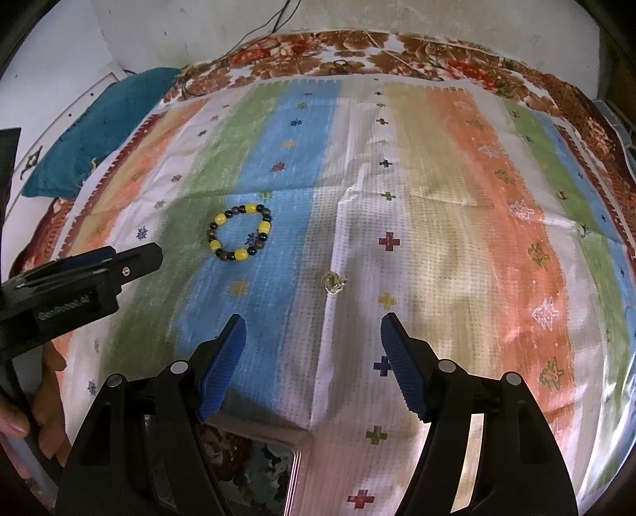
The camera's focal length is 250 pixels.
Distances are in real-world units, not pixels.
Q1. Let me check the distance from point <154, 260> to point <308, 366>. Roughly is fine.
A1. 14 centimeters

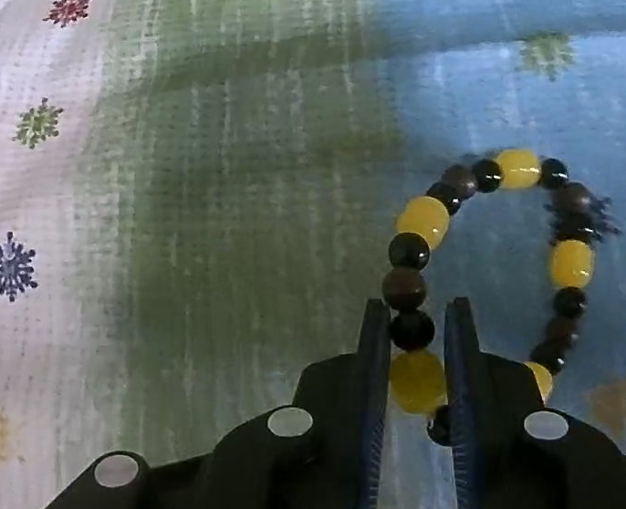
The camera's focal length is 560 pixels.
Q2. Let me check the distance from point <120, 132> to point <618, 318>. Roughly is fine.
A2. 17 centimeters

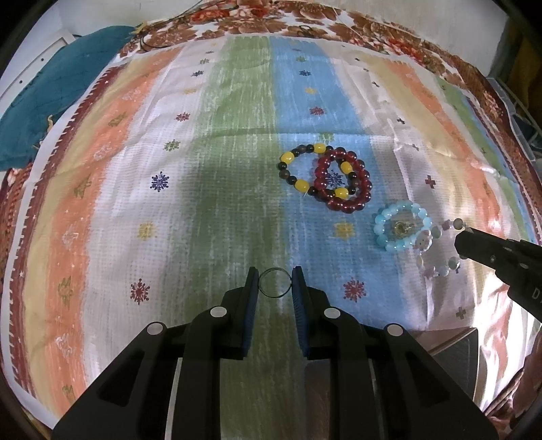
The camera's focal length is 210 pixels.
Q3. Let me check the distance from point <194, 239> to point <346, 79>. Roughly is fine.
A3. 37 centimeters

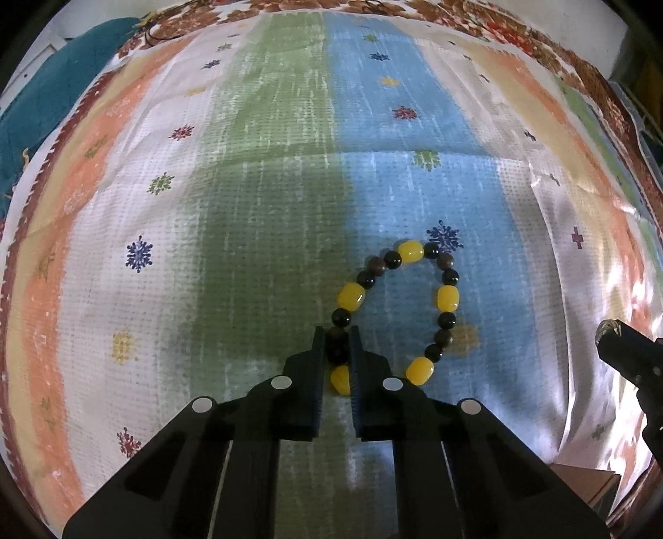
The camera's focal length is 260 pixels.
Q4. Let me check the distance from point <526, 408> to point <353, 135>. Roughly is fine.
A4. 22 centimeters

